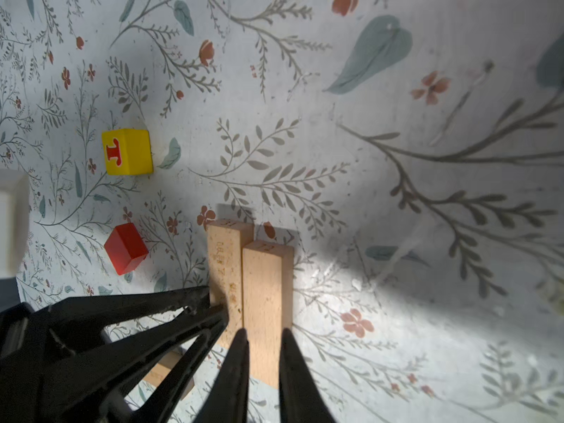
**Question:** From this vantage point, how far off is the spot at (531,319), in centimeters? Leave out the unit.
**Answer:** 9.4

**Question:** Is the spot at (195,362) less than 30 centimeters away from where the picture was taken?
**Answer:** yes

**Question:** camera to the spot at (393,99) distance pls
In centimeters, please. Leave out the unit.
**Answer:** 9.8

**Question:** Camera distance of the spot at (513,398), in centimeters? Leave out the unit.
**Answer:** 10.1

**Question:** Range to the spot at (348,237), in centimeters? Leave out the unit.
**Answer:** 11.7

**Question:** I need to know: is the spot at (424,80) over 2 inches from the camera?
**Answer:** yes

